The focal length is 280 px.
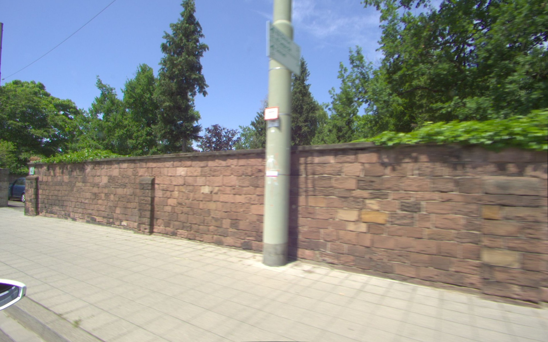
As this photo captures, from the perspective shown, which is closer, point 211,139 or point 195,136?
point 195,136

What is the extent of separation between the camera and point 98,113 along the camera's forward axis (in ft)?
123

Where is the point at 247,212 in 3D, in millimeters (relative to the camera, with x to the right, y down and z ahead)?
(-529, 696, 5531)

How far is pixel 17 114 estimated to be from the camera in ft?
101

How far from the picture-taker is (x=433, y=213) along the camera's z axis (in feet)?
12.5

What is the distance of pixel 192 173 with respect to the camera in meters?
6.43

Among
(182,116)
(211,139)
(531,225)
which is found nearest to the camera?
(531,225)

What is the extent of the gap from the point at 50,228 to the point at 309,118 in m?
23.6

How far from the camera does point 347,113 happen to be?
37.3ft

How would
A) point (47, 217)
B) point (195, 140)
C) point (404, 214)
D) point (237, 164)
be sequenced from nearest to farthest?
point (404, 214) < point (237, 164) < point (47, 217) < point (195, 140)

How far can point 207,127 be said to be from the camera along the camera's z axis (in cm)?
5973

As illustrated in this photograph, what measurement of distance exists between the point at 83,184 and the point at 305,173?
26.7 ft

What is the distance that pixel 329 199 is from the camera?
15.1 ft

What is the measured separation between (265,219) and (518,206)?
138 inches

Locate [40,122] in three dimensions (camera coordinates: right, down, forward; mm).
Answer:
(-28096, -6169, 33743)

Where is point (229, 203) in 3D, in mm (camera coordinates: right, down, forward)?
(-940, 548, 5805)

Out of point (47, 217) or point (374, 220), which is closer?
point (374, 220)

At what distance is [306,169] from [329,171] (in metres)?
0.41

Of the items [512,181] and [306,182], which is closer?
[512,181]

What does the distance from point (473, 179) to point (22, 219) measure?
41.5ft

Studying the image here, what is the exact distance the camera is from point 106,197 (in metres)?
8.37

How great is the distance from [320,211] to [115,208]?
20.9 feet

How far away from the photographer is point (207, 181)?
616 centimetres
